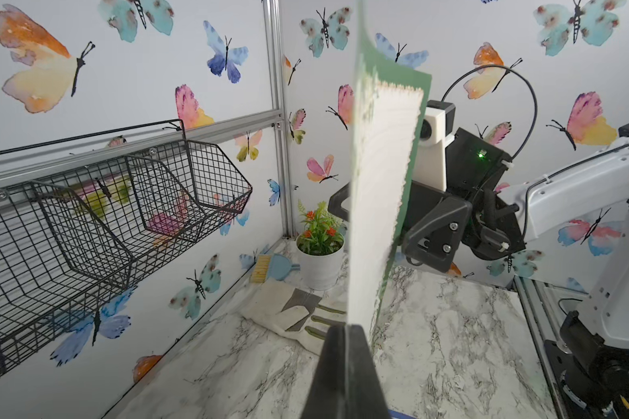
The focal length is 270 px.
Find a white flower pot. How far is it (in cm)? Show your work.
Position in the image: (321, 267)
Edge pixels: (300, 268), (340, 267)
Size in the image = √((340 - 300)² + (268 - 267)²) = 40 px
Real size ≈ 10.4 cm
Depth = focal length × real size / size in the image = 270 × 10.4 / 40 = 70.2 cm
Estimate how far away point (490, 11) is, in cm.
60.1
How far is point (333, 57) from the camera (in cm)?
74.9
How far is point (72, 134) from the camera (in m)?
0.378
